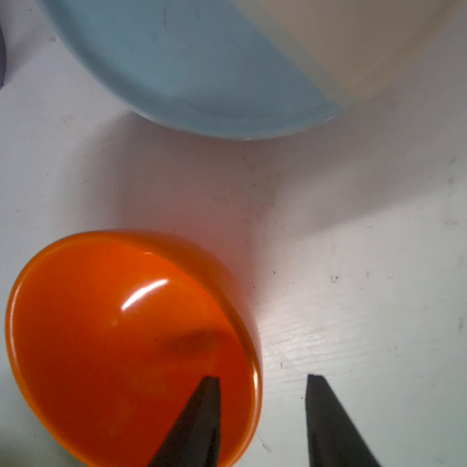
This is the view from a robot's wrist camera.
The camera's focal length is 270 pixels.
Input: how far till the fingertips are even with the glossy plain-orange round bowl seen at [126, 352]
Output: About 4.3 cm, forward only.
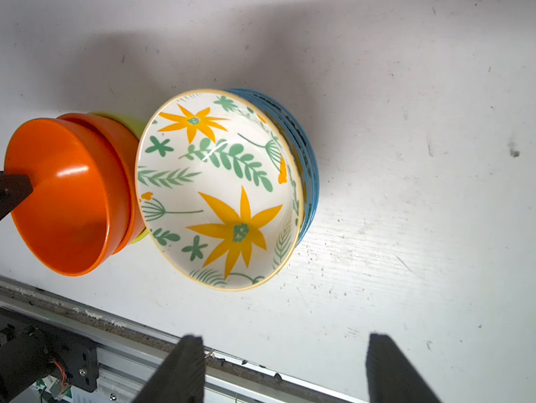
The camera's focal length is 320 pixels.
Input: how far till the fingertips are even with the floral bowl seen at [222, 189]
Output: About 15.6 cm, forward only.
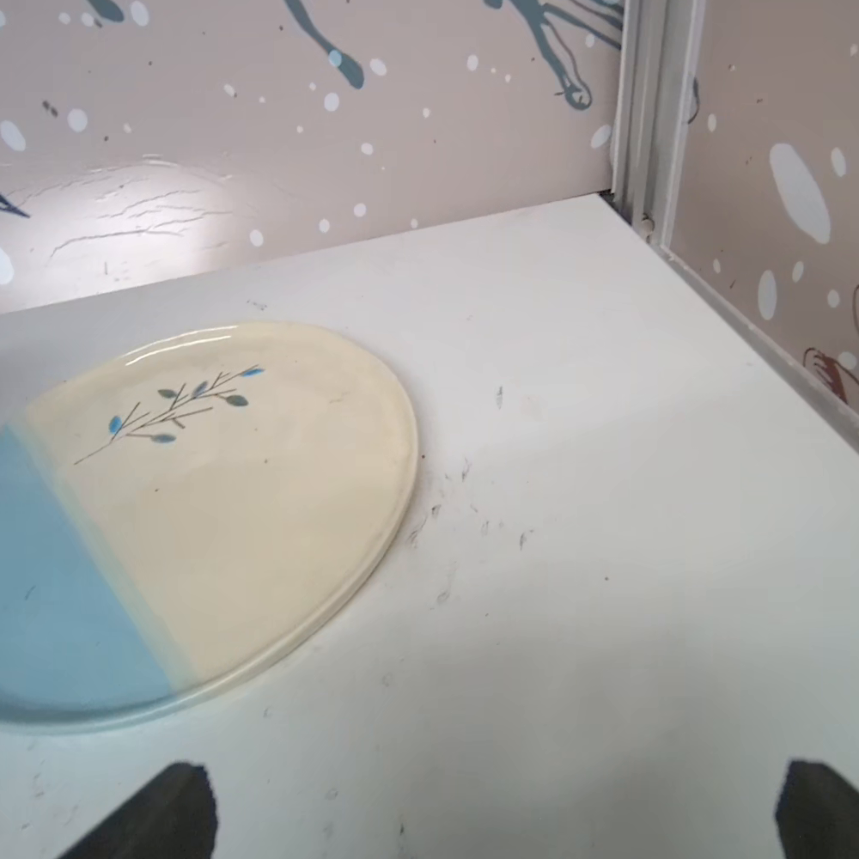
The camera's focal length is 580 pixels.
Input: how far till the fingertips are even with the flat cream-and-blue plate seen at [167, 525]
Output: About 14.0 cm, forward only.
